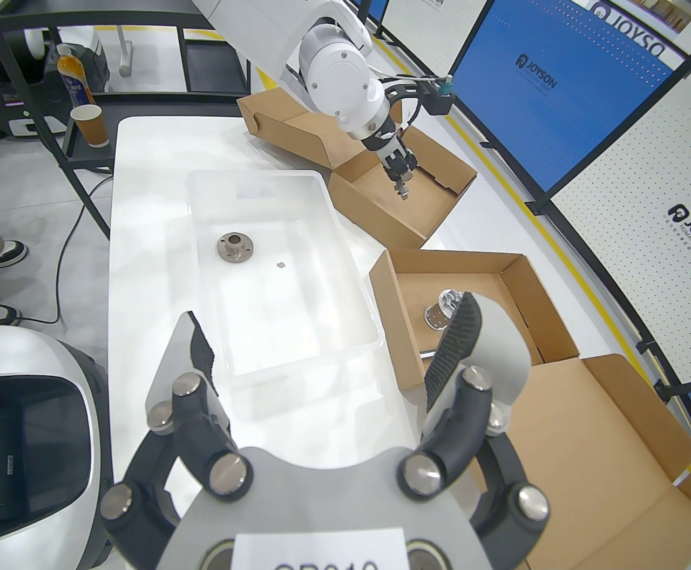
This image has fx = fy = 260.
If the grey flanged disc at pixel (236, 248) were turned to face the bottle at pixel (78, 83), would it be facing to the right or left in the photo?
Left
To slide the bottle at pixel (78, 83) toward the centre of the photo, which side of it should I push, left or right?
Left
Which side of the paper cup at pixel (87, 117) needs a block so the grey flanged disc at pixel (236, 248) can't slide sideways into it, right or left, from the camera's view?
Right
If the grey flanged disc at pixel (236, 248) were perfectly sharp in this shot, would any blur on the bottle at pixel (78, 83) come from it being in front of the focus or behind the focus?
Behind the focus
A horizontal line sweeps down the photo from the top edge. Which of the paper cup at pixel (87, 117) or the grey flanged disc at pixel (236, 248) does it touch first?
The paper cup
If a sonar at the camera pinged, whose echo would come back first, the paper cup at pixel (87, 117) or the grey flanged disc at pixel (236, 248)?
The grey flanged disc
